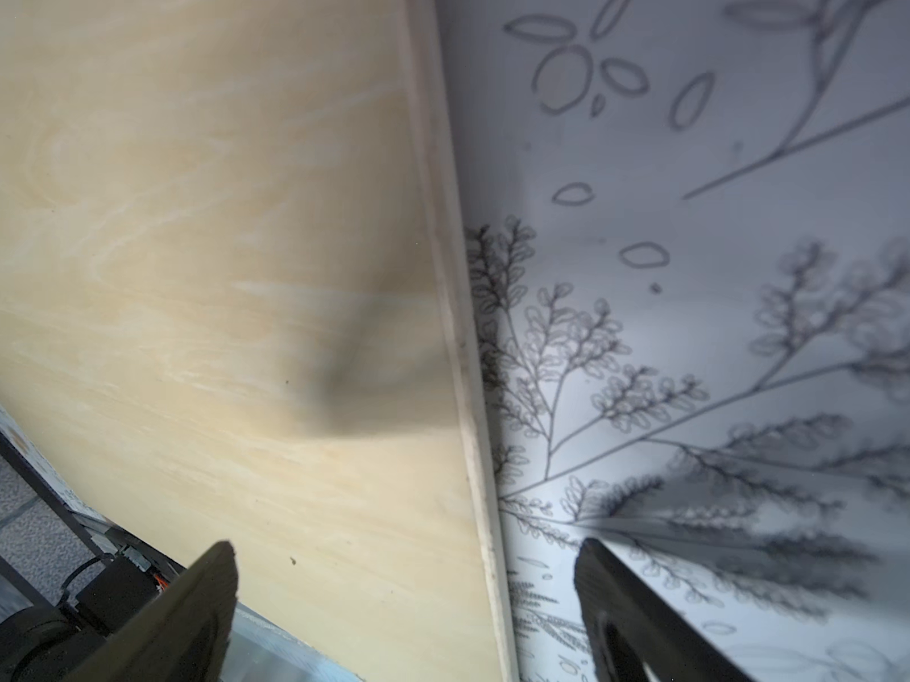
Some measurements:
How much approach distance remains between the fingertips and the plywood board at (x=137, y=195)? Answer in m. around 0.039 m
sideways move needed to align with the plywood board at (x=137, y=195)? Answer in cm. left: 6.8 cm
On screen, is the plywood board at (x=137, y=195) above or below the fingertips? above
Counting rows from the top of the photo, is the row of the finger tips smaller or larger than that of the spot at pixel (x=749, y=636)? smaller
